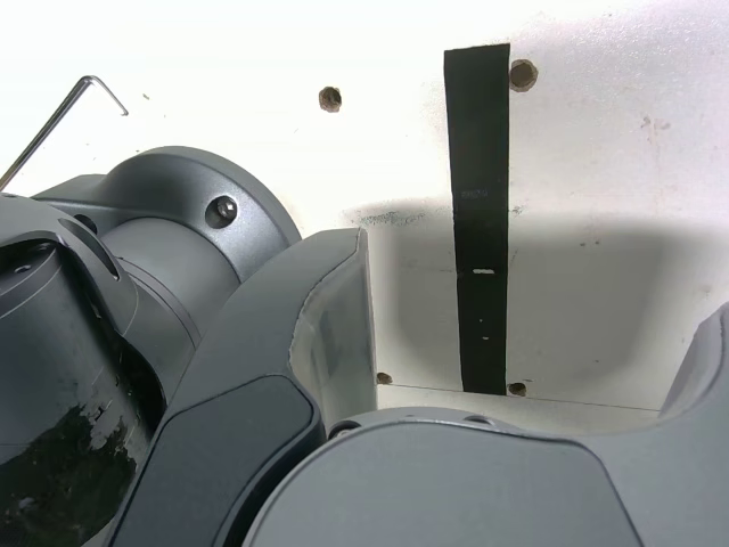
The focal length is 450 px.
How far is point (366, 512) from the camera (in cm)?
5.2
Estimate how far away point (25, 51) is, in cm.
17.9
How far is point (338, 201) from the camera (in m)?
0.18
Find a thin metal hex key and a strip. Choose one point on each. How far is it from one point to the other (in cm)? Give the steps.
Thin metal hex key: at (56, 114), depth ≈ 19.1 cm
Strip: at (477, 217), depth ≈ 16.6 cm
Gap in the image plane ≈ 18.2 cm
Depth gap = 19.1 − 16.6 = 2.5 cm
Distance = √(gap in the image plane² + depth gap²) = √(18.2² + 2.5²) = 18.4 cm
